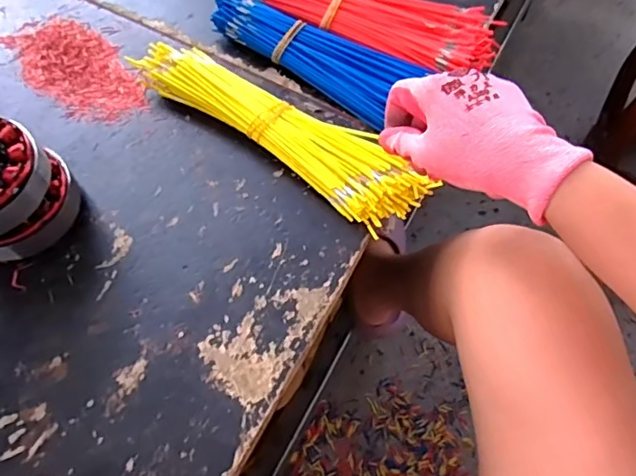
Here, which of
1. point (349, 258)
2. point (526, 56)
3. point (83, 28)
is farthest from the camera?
point (526, 56)

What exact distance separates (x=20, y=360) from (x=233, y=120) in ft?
0.764

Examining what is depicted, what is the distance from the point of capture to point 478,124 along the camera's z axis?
1.020ft

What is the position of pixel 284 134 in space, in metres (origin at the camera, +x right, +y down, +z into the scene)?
(-0.026, -0.084, 0.430)

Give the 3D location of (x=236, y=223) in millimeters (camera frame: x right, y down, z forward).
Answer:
(-63, -12, 423)

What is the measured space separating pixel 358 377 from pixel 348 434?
9.4cm

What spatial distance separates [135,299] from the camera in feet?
1.303

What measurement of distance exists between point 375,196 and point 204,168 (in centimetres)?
14.4

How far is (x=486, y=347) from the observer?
37.7 centimetres

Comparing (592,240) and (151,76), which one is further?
(151,76)

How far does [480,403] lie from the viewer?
401 millimetres

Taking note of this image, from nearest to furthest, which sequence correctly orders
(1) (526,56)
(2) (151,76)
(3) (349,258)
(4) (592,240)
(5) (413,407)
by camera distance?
(4) (592,240) < (3) (349,258) < (2) (151,76) < (5) (413,407) < (1) (526,56)

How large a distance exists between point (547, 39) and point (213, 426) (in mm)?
1241

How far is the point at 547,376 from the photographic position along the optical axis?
35.2cm

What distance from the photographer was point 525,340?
358mm

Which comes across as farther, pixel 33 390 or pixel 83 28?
pixel 83 28

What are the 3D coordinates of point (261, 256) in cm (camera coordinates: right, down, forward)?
(-4.2, 1.4, 40.9)

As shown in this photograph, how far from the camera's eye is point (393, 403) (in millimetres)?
900

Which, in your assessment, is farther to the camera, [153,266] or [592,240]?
[153,266]

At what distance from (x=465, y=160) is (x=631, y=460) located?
0.737 feet

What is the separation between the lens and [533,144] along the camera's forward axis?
0.300 m

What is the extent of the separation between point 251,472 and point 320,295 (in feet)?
1.417

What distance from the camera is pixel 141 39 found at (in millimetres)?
505
